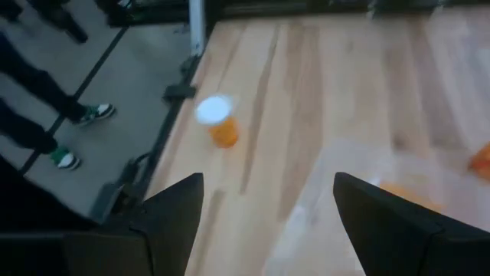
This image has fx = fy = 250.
The white cap is roughly five centimetres across.
The distance between the lens and the white cap is thirty-one centimetres.
